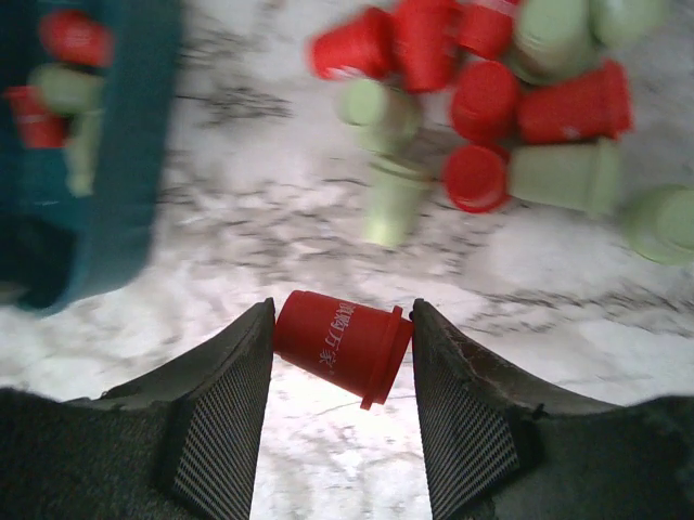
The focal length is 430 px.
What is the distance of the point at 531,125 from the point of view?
19.4cm

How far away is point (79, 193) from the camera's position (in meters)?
0.287

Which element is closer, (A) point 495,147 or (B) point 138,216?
(A) point 495,147

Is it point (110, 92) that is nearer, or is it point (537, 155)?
point (537, 155)

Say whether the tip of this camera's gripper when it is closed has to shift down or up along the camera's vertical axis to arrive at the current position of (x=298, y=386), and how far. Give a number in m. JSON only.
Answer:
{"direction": "down", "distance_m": 0.062}

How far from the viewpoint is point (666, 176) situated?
198 mm

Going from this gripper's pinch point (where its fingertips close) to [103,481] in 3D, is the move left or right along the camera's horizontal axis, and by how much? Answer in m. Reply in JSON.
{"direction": "left", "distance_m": 0.016}

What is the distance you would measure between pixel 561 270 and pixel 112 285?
0.896 feet

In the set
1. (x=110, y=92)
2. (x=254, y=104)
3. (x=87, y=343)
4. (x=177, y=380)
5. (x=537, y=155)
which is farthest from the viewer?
(x=87, y=343)

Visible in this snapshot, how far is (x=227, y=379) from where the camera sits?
85 millimetres

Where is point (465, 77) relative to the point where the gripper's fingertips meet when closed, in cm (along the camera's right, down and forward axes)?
(5.7, -10.0, 3.9)

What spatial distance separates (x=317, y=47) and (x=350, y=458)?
0.244 m

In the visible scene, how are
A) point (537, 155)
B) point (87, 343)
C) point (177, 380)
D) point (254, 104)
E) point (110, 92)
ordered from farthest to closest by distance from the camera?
1. point (87, 343)
2. point (254, 104)
3. point (110, 92)
4. point (537, 155)
5. point (177, 380)

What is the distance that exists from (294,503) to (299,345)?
8.02 inches

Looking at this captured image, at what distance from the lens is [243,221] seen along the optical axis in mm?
282

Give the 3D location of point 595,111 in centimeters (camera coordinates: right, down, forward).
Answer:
(10.5, -6.5, 18.0)

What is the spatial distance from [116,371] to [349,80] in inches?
11.03

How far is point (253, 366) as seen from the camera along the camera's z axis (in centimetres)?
8.9

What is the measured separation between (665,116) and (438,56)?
0.109m

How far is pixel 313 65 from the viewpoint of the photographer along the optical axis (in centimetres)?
23.5

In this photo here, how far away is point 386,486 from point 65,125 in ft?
1.124

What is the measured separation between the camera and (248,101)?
0.274 m

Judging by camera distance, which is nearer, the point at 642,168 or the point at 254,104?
the point at 642,168

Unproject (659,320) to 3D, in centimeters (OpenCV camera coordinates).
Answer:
(15.0, 2.8, 20.3)

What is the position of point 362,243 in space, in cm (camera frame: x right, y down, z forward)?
(0.8, -1.1, 25.4)

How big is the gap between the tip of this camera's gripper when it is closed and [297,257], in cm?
12.6

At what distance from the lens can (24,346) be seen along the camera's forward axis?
373 millimetres
